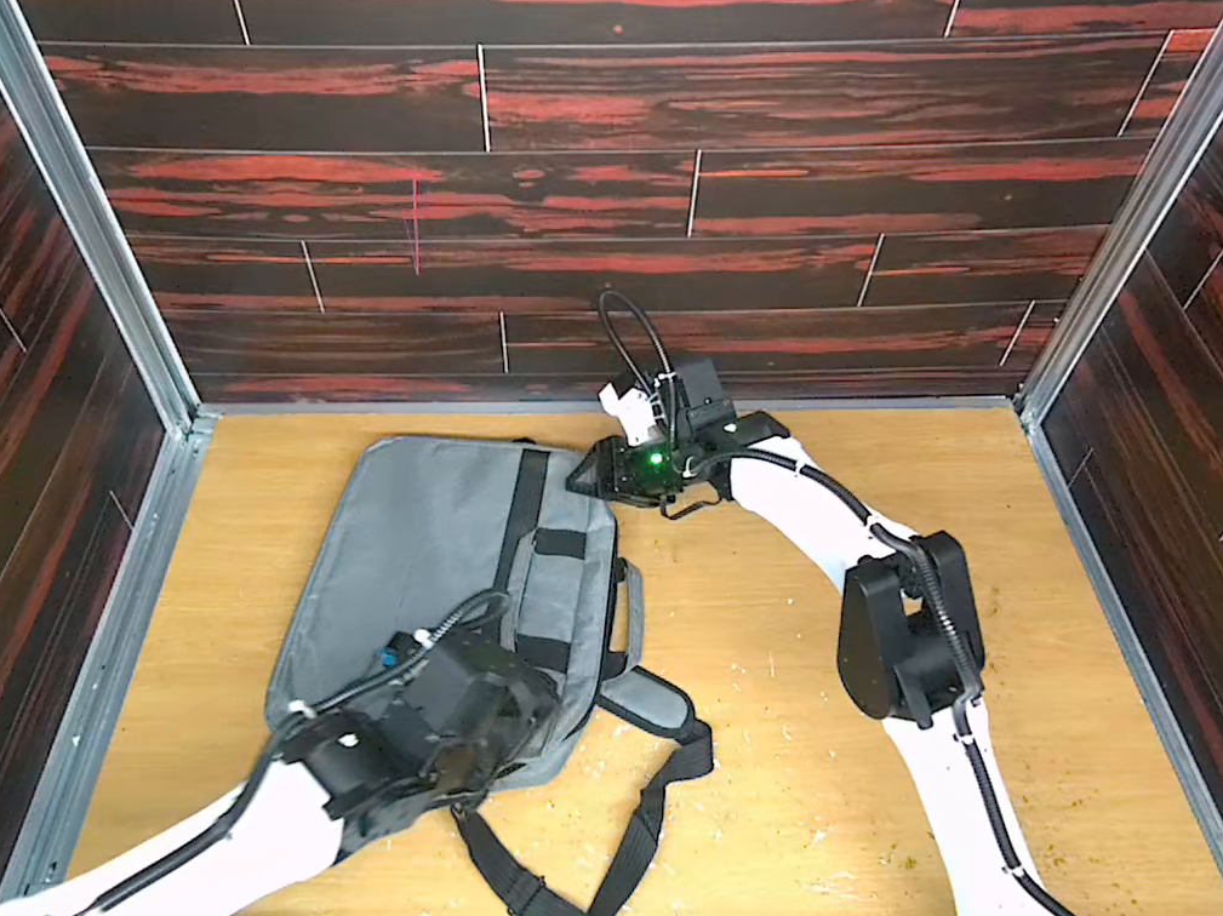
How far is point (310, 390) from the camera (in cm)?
124.6
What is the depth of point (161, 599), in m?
1.044
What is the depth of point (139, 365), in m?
1.158
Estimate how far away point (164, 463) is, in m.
1.232
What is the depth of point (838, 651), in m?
0.696
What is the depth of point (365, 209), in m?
1.004
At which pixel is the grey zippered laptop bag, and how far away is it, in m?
(381, 530), 1.032 m
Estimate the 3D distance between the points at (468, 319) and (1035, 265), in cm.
70.3
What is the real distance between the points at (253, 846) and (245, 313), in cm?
79.8
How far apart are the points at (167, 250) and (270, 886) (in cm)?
80.1
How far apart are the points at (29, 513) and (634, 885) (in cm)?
71.9
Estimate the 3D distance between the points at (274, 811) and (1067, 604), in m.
0.912
